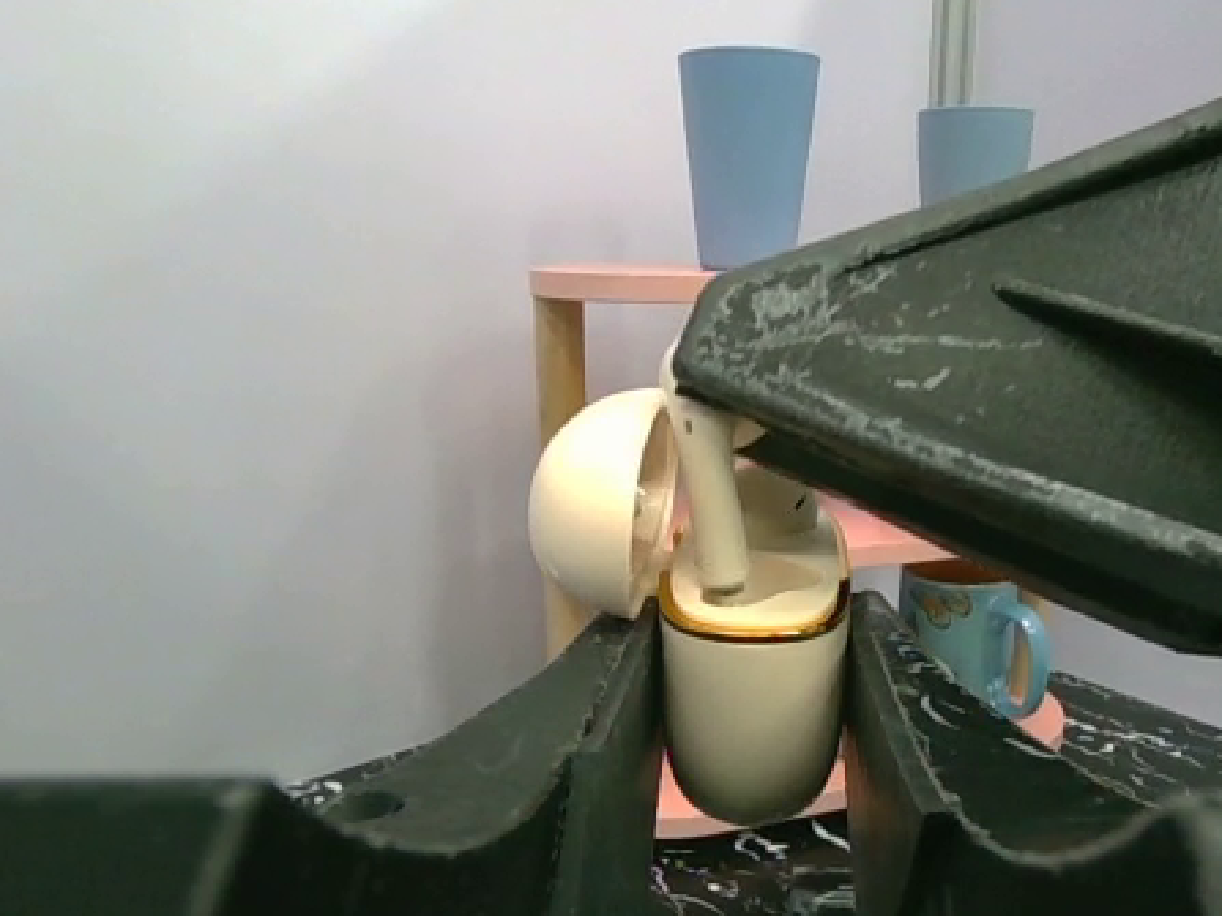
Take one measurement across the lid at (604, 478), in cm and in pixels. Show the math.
True span: about 2.7 cm
Endpoints: (588, 606), (615, 395)
Span in the image = sqrt((615 - 588)^2 + (606 - 395)^2) = 213 px
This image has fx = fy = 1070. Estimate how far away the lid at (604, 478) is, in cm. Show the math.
Depth = focal length * true span / span in the image = 1070 * 2.7 / 213 = 13.6 cm
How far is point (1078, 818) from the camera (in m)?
0.07
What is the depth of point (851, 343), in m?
0.11
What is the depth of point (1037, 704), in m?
0.76
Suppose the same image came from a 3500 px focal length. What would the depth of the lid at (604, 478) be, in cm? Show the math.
Depth = focal length * true span / span in the image = 3500 * 2.7 / 213 = 44.4 cm
